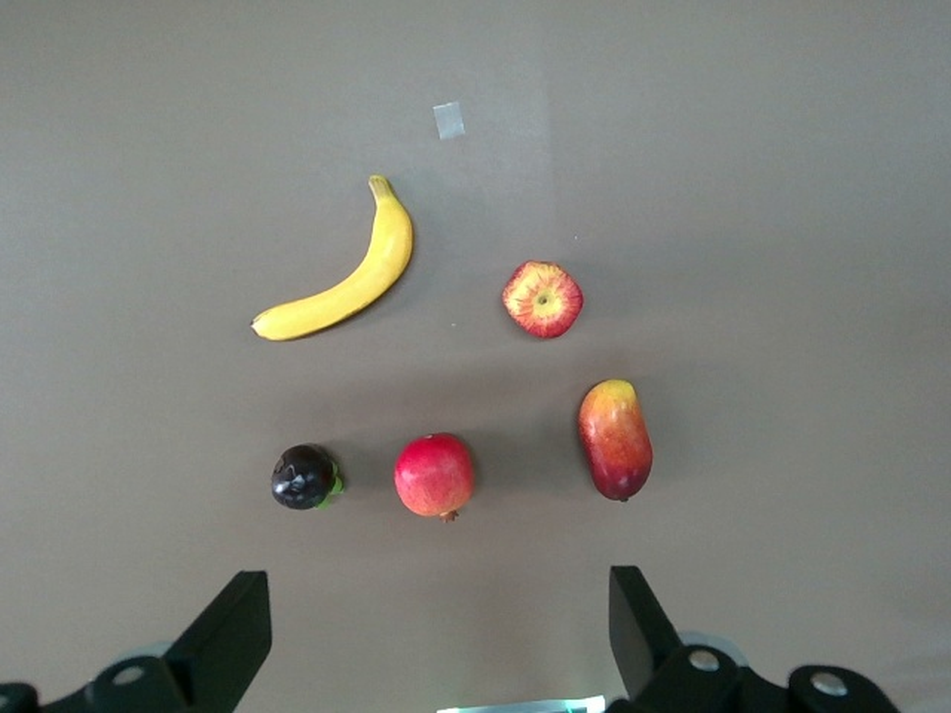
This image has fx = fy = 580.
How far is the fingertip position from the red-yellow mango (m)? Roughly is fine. 0.41 m
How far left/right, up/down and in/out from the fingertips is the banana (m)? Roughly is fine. 0.09 m left, 0.10 m up, 0.38 m forward
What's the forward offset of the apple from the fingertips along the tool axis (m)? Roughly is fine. 0.35 m
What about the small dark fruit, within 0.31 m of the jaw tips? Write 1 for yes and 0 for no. 0
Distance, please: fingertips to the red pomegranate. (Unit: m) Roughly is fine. 0.38 m
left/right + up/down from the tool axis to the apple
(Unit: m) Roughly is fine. 0.06 m right, 0.09 m up
